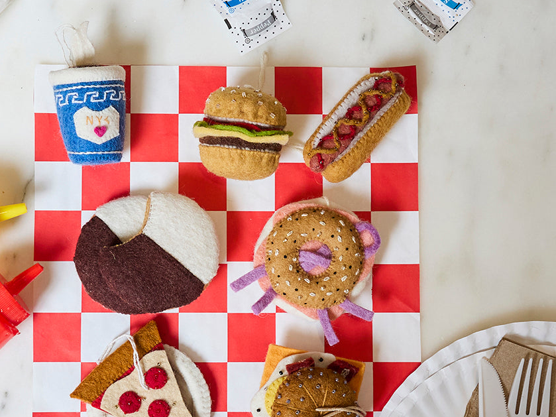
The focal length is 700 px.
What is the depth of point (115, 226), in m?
0.426
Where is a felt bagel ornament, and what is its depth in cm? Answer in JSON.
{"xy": [313, 262], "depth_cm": 41.5}
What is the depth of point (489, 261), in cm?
46.1
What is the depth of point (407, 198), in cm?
45.4
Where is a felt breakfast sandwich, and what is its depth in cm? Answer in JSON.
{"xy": [306, 408], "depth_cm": 41.2}
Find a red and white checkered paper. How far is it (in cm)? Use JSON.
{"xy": [236, 231], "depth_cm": 45.0}
